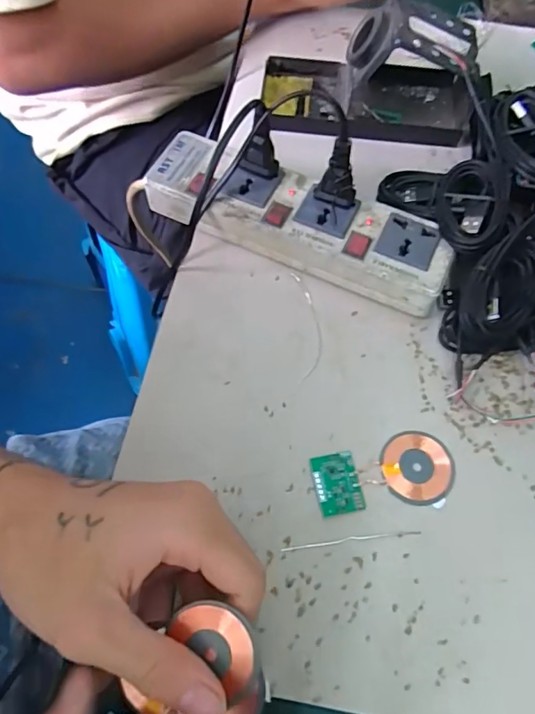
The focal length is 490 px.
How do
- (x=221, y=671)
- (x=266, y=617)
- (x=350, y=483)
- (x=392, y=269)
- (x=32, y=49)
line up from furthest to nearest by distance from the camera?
1. (x=32, y=49)
2. (x=392, y=269)
3. (x=350, y=483)
4. (x=266, y=617)
5. (x=221, y=671)

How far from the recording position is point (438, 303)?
1.059 ft

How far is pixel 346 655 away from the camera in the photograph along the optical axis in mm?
239

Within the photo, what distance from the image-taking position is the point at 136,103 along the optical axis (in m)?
0.527

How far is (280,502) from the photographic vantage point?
0.273 m

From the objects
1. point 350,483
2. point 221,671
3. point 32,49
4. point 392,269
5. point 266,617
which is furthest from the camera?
point 32,49

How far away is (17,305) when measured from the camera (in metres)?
1.177

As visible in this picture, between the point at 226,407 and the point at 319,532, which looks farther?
the point at 226,407

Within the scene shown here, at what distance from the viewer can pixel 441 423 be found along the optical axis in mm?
293

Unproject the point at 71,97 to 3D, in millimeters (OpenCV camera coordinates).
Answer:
(-202, -267, 515)

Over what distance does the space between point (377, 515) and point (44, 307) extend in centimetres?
109.9

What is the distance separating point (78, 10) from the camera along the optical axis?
37.6 centimetres

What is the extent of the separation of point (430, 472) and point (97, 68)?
1.371 feet

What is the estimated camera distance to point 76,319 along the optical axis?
1.157 m

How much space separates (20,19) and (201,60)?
0.686ft

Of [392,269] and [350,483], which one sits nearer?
[350,483]

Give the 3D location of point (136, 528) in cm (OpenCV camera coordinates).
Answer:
(-5.4, 7.1, 20.1)

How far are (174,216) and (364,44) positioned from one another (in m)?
0.181

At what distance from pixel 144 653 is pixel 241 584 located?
45 mm

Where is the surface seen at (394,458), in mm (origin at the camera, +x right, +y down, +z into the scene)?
(74, 60, 281)

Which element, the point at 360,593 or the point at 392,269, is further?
the point at 392,269

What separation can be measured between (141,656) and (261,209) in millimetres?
256

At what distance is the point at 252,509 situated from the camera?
0.892ft
